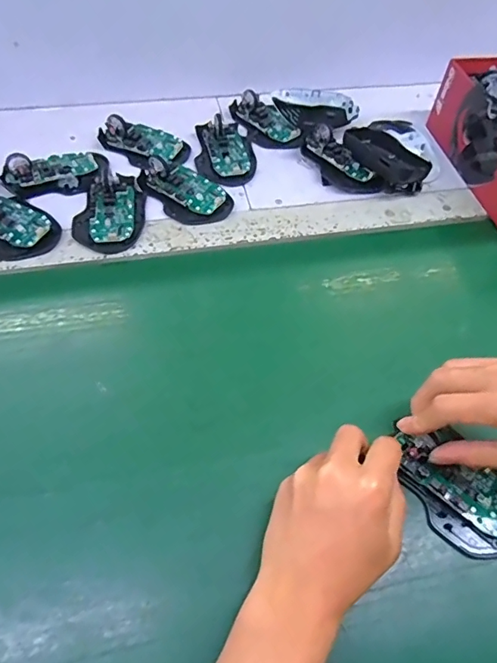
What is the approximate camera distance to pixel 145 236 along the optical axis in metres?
0.490

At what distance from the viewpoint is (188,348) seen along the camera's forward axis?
0.407m

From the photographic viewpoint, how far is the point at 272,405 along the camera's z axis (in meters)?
0.397

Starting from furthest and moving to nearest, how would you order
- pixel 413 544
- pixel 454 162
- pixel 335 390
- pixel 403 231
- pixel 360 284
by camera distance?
1. pixel 454 162
2. pixel 403 231
3. pixel 360 284
4. pixel 335 390
5. pixel 413 544

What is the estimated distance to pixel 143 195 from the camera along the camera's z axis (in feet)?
1.725

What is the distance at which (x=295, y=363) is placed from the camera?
41.2 centimetres

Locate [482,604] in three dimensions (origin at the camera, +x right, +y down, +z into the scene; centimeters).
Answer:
(15.7, 18.3, 30.8)

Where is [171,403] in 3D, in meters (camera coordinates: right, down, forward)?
(-0.064, 0.060, 0.383)

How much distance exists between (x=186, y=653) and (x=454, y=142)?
1.976 ft

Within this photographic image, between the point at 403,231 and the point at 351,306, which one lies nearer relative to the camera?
the point at 351,306

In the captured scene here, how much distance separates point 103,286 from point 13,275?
0.091m

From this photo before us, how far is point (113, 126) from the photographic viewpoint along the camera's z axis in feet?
1.867

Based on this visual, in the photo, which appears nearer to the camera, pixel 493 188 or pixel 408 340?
pixel 408 340

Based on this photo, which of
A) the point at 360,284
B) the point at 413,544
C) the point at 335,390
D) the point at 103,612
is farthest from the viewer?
the point at 360,284

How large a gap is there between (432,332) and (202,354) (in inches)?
8.77

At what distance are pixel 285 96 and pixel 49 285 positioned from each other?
406 millimetres

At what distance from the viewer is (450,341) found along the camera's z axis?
442mm

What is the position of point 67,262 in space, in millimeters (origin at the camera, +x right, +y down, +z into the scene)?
(-183, -70, 466)

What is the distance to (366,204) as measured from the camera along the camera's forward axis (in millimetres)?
532

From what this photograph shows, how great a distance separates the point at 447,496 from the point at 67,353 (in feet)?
1.075

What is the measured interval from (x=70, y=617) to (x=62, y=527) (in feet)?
0.183

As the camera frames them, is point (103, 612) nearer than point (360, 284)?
Yes

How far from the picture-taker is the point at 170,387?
1.278 feet
